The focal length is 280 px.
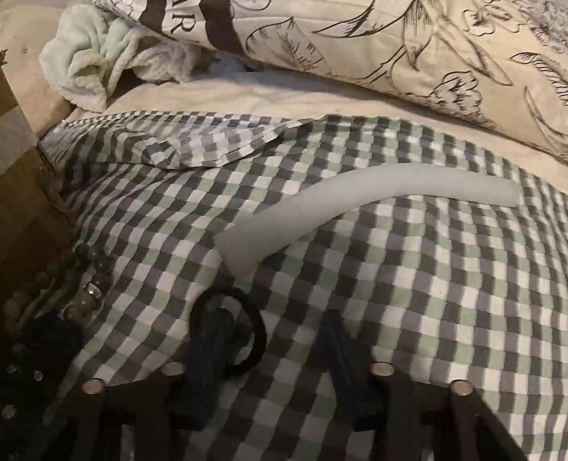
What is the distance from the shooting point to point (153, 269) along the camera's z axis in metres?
0.133

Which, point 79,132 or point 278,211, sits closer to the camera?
point 278,211

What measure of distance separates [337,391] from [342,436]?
0.89 inches

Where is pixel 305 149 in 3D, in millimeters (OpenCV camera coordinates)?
(15, -57, 188)

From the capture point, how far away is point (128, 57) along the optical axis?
12.38 inches

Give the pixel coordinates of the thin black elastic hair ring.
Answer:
(259, 333)

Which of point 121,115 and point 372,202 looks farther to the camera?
point 121,115

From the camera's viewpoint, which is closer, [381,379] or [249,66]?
[381,379]

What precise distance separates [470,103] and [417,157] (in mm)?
102

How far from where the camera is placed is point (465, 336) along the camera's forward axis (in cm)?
9.7

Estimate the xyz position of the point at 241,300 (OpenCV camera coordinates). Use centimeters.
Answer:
(-1.9, 3.1, 11.8)

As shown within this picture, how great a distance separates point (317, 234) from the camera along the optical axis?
0.138 m

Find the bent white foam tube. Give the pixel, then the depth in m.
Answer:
(349,205), 0.147 m

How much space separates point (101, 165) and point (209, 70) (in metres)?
0.255

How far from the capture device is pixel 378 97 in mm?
252

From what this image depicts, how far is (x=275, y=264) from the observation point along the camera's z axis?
0.425ft

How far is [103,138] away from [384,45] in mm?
253

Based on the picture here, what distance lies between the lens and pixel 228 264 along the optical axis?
130mm

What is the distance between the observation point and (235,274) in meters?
0.128
